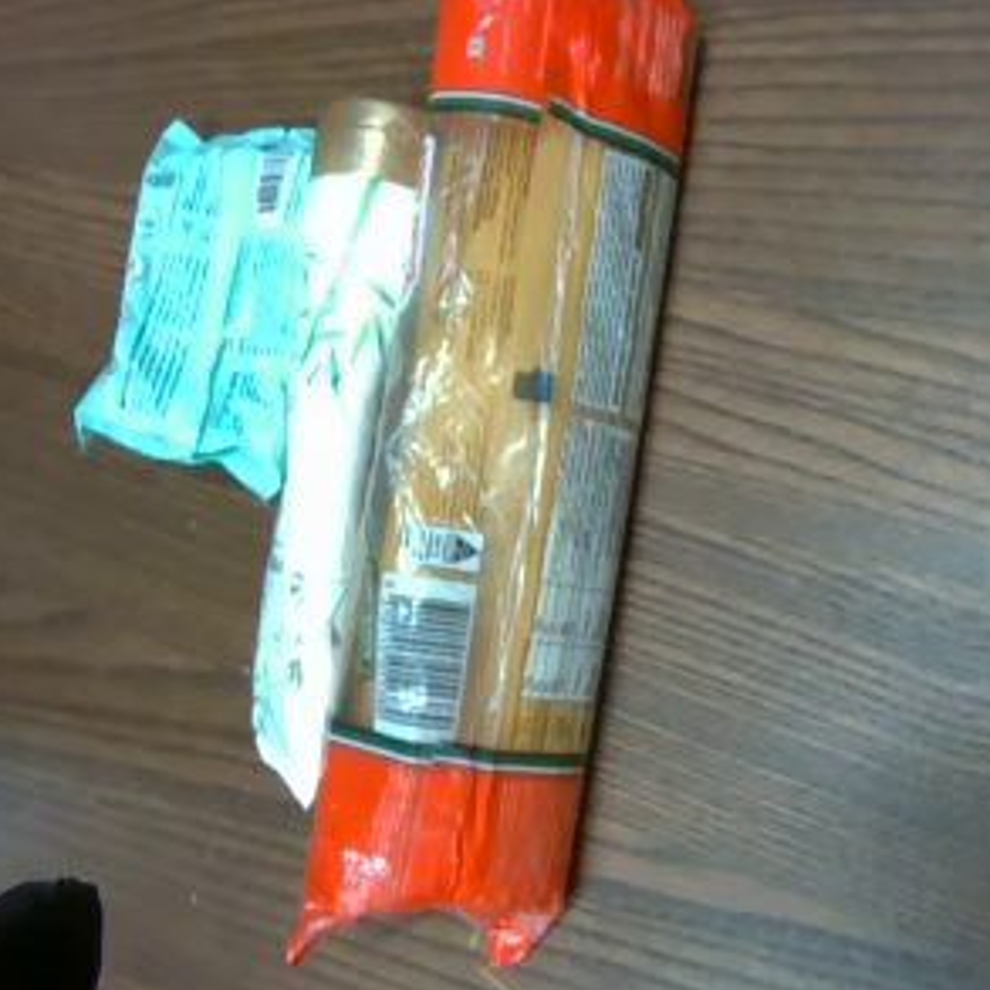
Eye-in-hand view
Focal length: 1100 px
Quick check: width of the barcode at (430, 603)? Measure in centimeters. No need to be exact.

2 cm

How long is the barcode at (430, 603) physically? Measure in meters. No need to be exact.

0.04 m

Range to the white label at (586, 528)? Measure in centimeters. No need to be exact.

32 cm

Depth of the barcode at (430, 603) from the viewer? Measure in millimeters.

301 mm

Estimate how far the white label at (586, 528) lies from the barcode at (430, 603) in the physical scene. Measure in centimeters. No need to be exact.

5 cm

